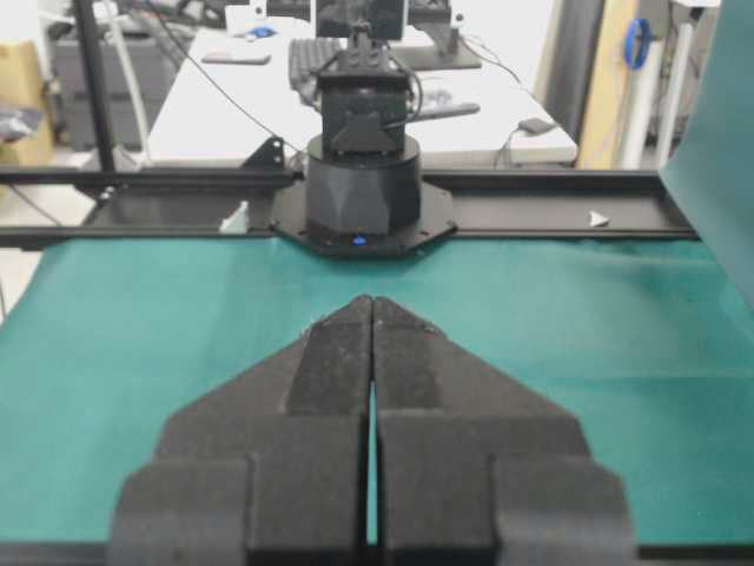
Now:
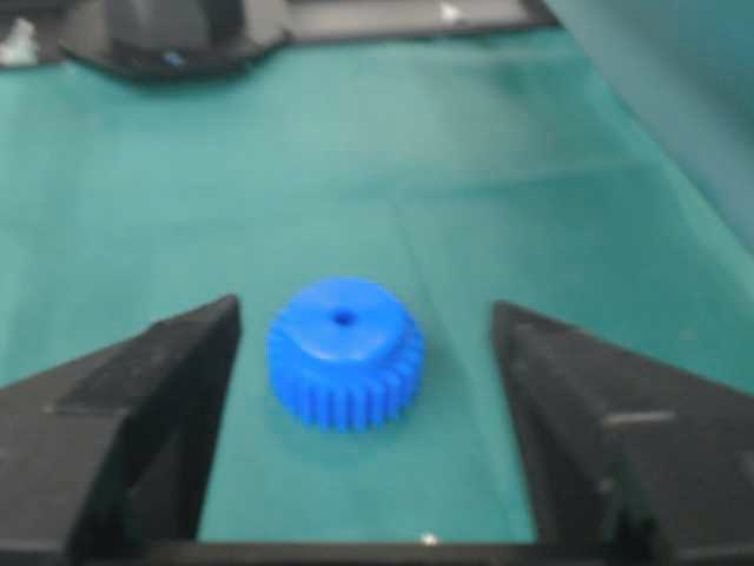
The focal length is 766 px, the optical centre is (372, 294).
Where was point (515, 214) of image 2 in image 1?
[649, 405]
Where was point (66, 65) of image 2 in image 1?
[270, 237]
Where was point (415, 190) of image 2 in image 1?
[558, 374]
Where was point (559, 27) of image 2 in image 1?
[698, 241]
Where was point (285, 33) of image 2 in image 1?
[453, 227]
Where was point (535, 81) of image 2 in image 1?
[673, 287]
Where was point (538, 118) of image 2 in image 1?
[675, 321]
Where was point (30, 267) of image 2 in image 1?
hidden
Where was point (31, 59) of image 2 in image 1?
[243, 230]
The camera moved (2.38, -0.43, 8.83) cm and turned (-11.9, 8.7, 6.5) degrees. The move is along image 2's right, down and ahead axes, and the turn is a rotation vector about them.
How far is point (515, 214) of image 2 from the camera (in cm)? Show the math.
Same point in image 1: (649, 405)
Lens distortion: small
Corrected for the turn = (649, 405) rotated by (11.9, -8.7, -6.5) degrees = (524, 220)
Disparity in x = 524 - 515 = 9 px, too small to triangulate
Depth ≈ 52.7 cm
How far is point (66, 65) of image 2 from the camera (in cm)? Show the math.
Same point in image 1: (270, 237)
Lens distortion: small
Corrected for the turn = (270, 237) rotated by (11.9, -8.7, -6.5) degrees = (126, 87)
Disparity in x = 126 - 66 = 60 px
Pixels from centre = 126 - 372 = -246 px
Depth = (focal length * move right - pixels from centre * move ahead) / disparity = (766 * 2.38 - (-246) * 8.83) / 60 = (1823.08 - (-2172.18)) / 60 = 3995.26 / 60 = 66.6 cm
